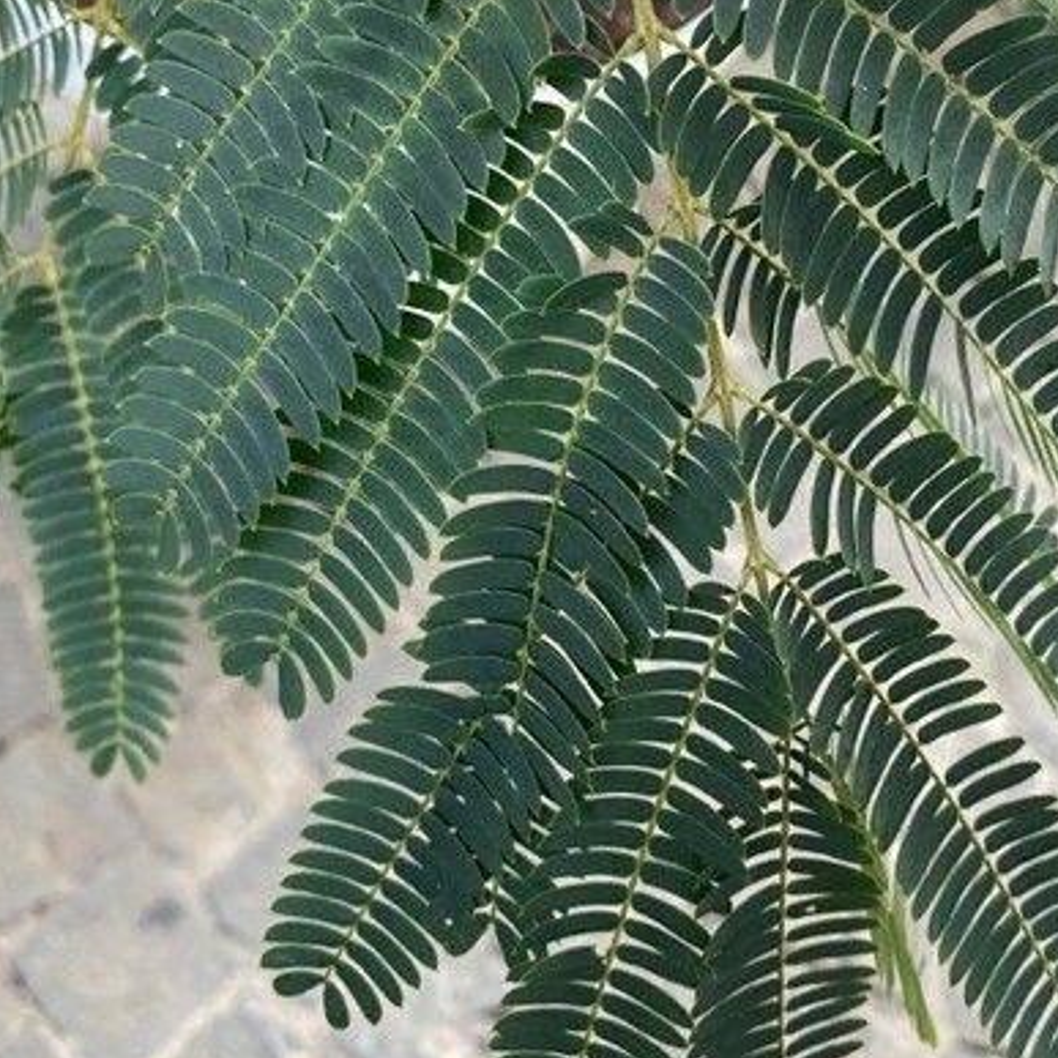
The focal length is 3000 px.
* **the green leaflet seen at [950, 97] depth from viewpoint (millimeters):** 460
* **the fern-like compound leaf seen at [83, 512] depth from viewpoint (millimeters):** 635
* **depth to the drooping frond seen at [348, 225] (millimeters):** 461
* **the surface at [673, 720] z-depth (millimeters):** 479
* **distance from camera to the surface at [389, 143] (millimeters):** 461
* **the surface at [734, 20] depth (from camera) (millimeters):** 466
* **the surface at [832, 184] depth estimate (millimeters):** 471
